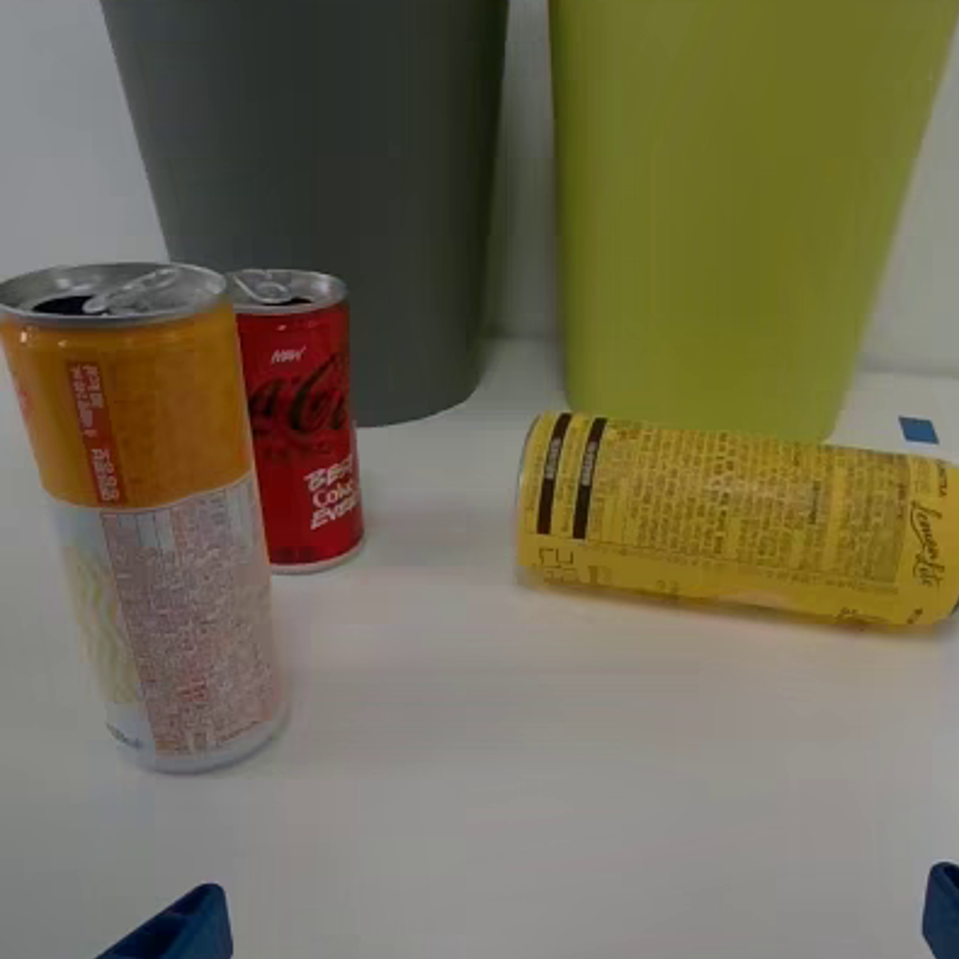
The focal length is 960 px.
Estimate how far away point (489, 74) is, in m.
0.452
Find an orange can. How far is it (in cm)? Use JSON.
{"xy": [151, 511], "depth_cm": 23.1}
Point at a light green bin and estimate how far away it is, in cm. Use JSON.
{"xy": [741, 163], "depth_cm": 40.9}
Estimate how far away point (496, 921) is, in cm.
24.1
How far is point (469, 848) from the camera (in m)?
0.261
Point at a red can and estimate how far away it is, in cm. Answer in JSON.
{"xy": [302, 418], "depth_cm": 34.3}
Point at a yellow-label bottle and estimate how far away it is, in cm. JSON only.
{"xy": [761, 520], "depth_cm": 33.4}
